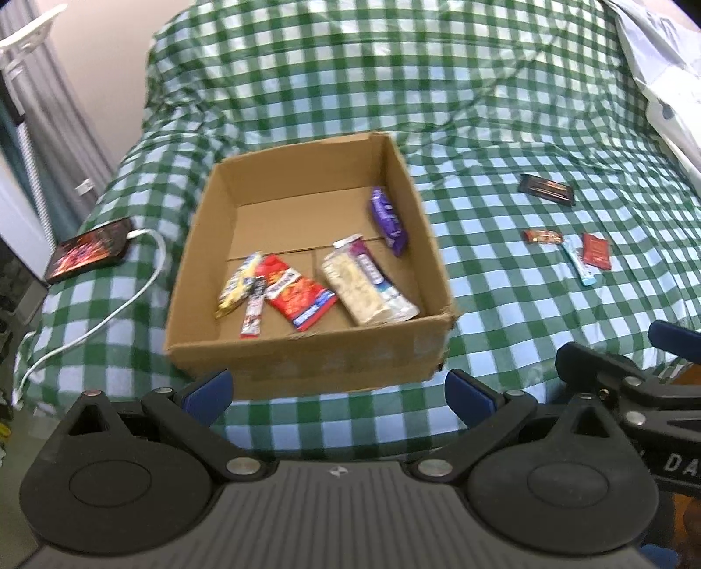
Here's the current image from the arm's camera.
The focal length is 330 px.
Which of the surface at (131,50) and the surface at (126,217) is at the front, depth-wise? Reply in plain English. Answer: The surface at (126,217) is closer to the camera.
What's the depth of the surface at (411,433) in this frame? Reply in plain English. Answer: Close to 33.6 centimetres.
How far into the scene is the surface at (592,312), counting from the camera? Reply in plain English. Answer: It's roughly 35.9 centimetres from the lens.
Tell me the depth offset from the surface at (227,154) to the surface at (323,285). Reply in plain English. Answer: -18.1 centimetres.
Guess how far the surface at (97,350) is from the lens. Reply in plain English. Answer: The camera is 27.6 centimetres from the surface at (97,350).
